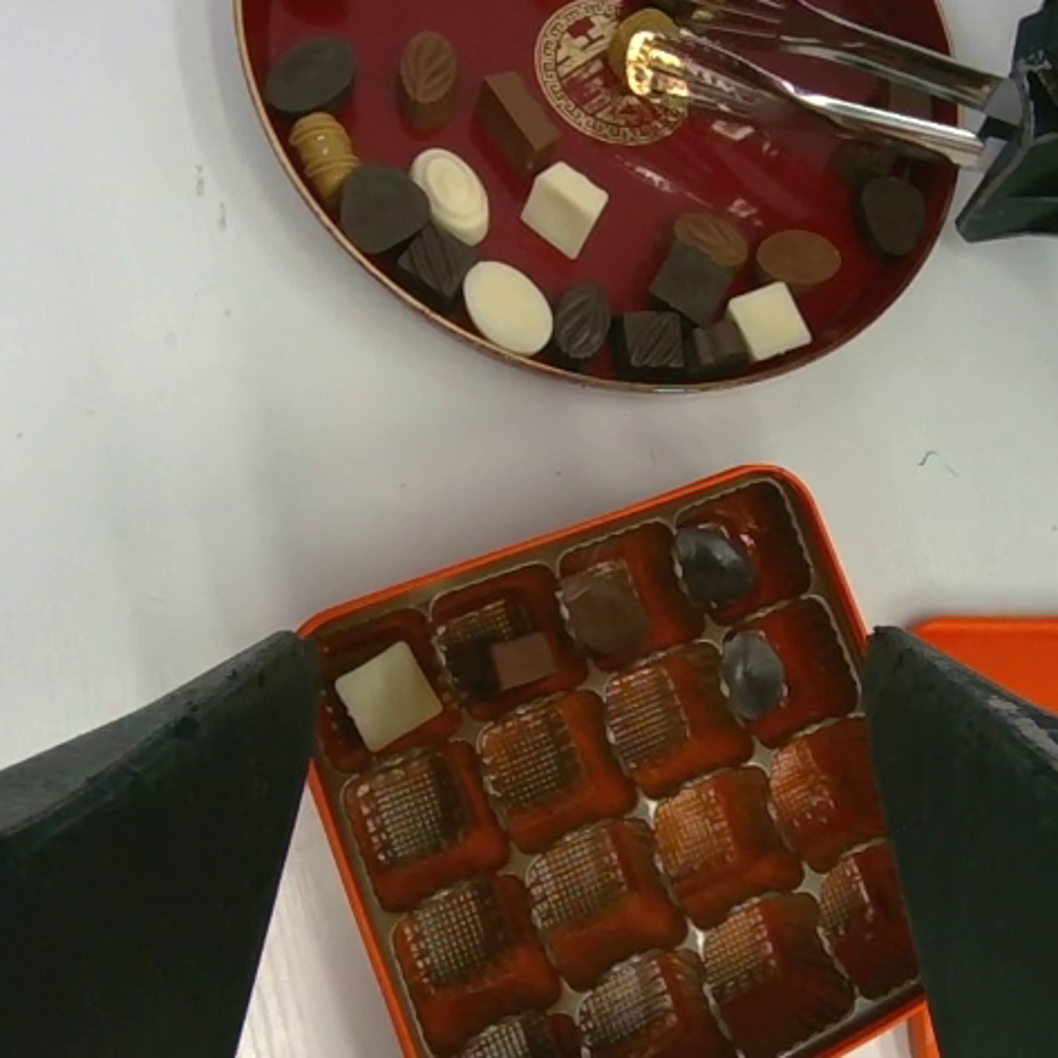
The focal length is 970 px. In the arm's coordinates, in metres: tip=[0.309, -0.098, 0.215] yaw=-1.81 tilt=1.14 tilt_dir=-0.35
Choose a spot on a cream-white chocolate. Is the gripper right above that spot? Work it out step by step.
Cream-white chocolate: pixel (567, 197)
Spot straight below the gripper: (467, 709)
Offset right in the picture ~ 0.033 m
Offset up in the picture ~ 0.189 m
Picture right, in the arm's axes = (cos(yaw), sin(yaw)) = (cos(-1.81), sin(-1.81)) = (-0.237, -0.972)
Picture up, in the arm's axes = (-sin(yaw), cos(yaw)) = (0.972, -0.237)
Move = offset right * picture right + offset up * picture up = 0.033 * (-0.237, -0.972) + 0.189 * (0.972, -0.237) = (0.176, -0.077) m
Goal = tip + move = (0.309, -0.098) + (0.176, -0.077) = (0.485, -0.175) m
Distance to move = sqrt(0.176**2 + (-0.077)**2) = 0.192 m
Lined up (within 0.02 m)? 0.192 >= 0.02, so no
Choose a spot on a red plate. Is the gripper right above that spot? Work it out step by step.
Red plate: pixel (678, 164)
Spot straight below the gripper: (467, 709)
Offset right in the picture ~ 0.086 m
Offset up in the picture ~ 0.227 m
Picture right, in the arm's axes = (cos(yaw), sin(yaw)) = (cos(-1.81), sin(-1.81)) = (-0.237, -0.972)
Picture up, in the arm's axes = (-sin(yaw), cos(yaw)) = (0.972, -0.237)
Move = offset right * picture right + offset up * picture up = 0.086 * (-0.237, -0.972) + 0.227 * (0.972, -0.237) = (0.200, -0.137) m
Goal = tip + move = (0.309, -0.098) + (0.200, -0.137) = (0.509, -0.235) m
Distance to move = sqrt(0.200**2 + (-0.137)**2) = 0.242 m
Lined up (within 0.02 m)? 0.242 >= 0.02, so no
